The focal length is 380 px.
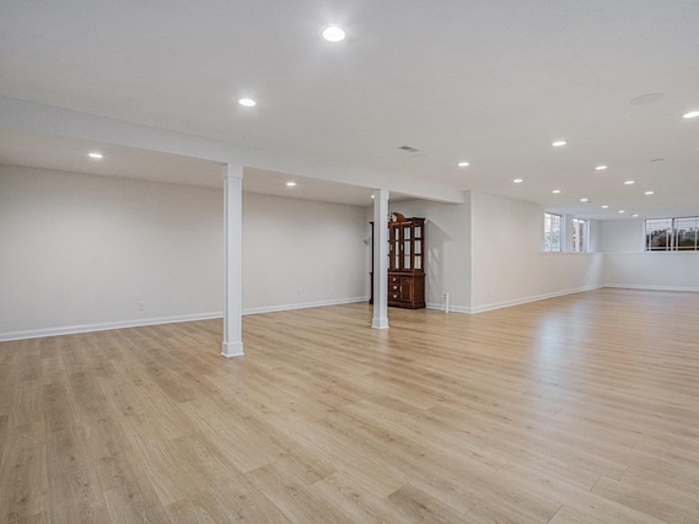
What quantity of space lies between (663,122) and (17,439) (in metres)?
6.11

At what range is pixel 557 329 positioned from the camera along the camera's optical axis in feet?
20.1

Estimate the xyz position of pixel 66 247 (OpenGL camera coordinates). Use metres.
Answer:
(-4.34, 0.23, -6.03)

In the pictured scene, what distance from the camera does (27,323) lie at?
5.75m

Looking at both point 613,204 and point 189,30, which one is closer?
point 189,30

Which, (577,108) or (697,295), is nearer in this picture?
(577,108)

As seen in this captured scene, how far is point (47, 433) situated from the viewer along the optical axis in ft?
8.93

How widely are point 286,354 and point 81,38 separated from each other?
3.57m

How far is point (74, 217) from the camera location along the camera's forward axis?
20.0 ft

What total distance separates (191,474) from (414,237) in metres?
7.27

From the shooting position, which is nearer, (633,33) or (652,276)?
(633,33)

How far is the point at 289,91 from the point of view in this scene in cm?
324

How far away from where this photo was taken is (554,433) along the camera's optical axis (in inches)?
100

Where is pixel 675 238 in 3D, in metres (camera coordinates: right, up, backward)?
(12.02, 0.86, -13.42)

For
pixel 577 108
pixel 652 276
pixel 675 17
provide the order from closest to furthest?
pixel 675 17 → pixel 577 108 → pixel 652 276

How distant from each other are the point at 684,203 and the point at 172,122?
12.2 m

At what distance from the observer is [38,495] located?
203 cm

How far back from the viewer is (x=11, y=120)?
3.47 metres

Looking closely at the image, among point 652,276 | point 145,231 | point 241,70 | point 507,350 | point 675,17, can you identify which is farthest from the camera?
point 652,276

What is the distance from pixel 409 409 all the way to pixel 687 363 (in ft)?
11.5

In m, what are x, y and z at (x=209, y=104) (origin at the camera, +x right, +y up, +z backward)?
(-1.29, 1.46, -3.56)

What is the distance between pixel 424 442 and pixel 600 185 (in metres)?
7.15

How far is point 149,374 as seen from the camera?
157 inches
